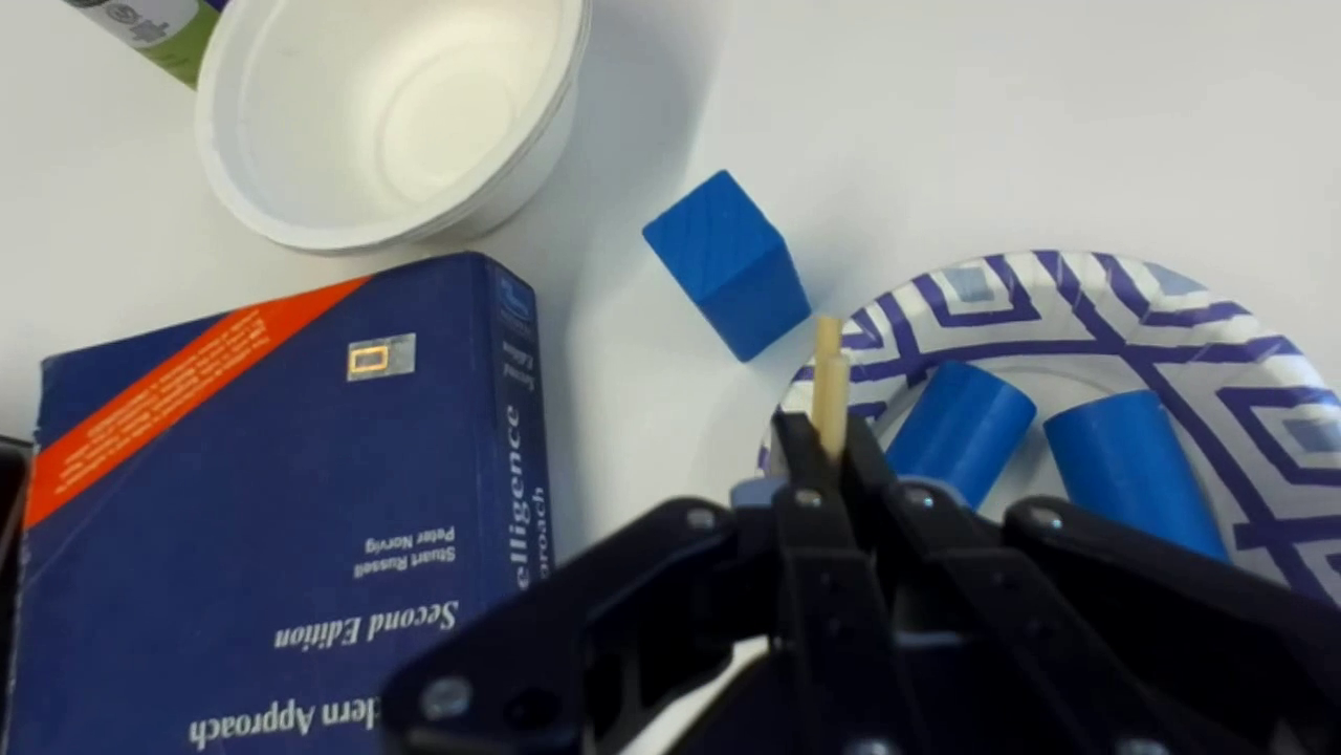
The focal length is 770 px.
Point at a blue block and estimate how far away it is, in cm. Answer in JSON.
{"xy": [715, 239], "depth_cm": 20.7}
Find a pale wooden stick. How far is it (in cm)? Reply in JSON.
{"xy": [835, 365], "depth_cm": 15.8}
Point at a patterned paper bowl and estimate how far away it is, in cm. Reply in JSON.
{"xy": [1092, 326], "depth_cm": 21.2}
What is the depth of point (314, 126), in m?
0.303
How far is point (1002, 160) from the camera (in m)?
0.250
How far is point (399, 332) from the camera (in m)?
0.247
